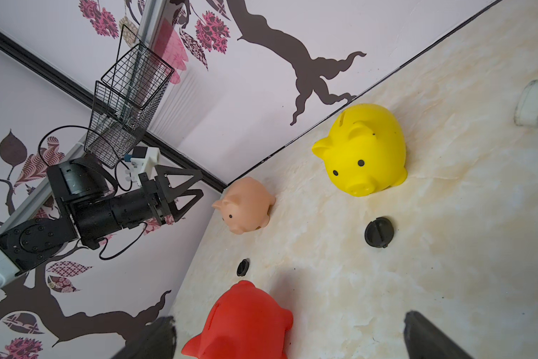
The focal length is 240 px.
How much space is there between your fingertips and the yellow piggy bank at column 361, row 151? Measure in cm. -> About 21.7 cm.
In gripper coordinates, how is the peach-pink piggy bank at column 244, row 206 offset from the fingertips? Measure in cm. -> The TCP reaches the peach-pink piggy bank at column 244, row 206 after a tool-frame translation of 9.8 cm to the left, 16.0 cm down and 37.7 cm forward.
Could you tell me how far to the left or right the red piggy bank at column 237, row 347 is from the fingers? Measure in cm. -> Roughly 5.8 cm to the left.
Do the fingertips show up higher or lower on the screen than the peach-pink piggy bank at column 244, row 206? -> In the shot, the fingertips appear lower than the peach-pink piggy bank at column 244, row 206.
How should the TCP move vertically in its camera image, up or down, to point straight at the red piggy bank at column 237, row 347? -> Shift down, then it points at the red piggy bank at column 237, row 347.
